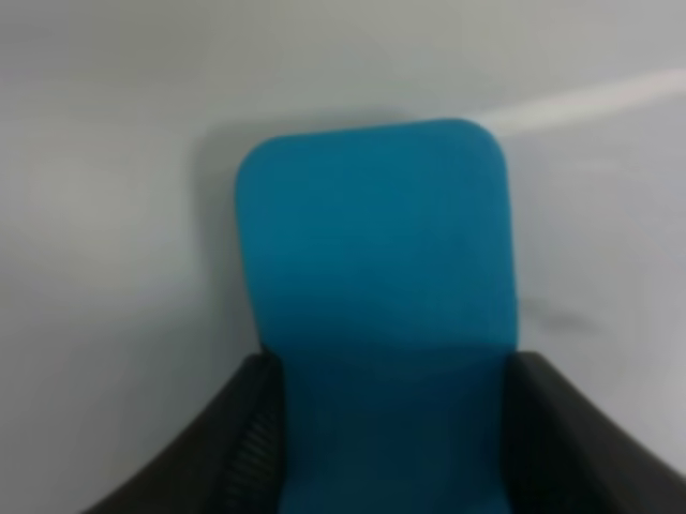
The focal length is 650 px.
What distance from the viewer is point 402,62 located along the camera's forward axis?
120 mm

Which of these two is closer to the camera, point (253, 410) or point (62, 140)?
point (253, 410)

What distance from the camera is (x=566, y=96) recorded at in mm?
118

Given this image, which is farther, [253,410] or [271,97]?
[271,97]

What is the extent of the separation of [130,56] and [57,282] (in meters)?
0.045

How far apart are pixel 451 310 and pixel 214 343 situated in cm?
4.6

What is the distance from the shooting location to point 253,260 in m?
0.113

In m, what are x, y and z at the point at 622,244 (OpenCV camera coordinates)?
(0.051, -0.002, 0.120)

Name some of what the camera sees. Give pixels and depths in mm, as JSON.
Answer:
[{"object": "eraser", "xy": [375, 258], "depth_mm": 112}]

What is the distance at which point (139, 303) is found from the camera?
12.6 cm

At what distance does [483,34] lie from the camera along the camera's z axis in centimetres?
11.8

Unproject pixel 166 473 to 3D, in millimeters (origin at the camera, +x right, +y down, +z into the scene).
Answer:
(-21, 27, 81)

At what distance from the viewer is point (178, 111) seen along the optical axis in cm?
12.3

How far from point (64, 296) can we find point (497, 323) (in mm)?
81

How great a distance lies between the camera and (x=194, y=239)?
0.410ft

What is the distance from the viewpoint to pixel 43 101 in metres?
0.124
